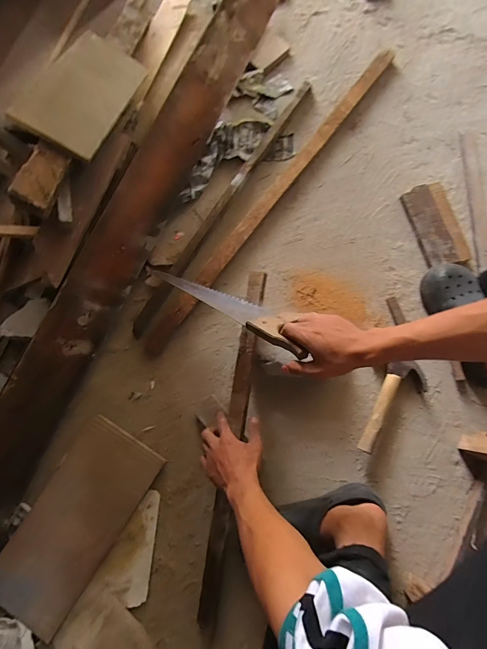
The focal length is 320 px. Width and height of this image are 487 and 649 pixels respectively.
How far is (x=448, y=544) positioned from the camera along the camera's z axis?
0.59 metres

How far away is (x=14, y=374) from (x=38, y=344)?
2.77 inches

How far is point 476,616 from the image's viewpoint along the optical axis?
30.1cm

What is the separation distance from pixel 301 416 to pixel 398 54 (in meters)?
0.98

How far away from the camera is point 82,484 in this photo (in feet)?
2.13

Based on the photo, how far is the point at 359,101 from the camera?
31.98 inches

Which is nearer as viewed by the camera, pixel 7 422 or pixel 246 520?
pixel 246 520

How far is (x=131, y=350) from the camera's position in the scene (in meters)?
0.74

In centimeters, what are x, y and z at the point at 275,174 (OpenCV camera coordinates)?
(8.0, -36.8, 80.4)

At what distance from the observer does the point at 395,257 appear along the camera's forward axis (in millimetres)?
746

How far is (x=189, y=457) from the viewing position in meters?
0.67

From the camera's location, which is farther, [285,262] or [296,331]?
[285,262]

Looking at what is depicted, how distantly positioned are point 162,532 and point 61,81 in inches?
37.01

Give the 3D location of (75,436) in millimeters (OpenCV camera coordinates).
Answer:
(-347, 234, 682)

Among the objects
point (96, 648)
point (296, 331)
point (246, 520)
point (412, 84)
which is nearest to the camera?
point (246, 520)

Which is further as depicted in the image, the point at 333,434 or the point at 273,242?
the point at 273,242

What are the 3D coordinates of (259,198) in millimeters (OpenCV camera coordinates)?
(40, -305, 792)

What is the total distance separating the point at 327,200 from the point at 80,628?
103.3cm

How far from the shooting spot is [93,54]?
29.91 inches

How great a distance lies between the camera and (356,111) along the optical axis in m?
0.83

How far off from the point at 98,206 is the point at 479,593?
0.86m

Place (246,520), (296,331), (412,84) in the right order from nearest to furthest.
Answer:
(246,520) < (296,331) < (412,84)

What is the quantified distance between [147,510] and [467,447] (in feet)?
2.12
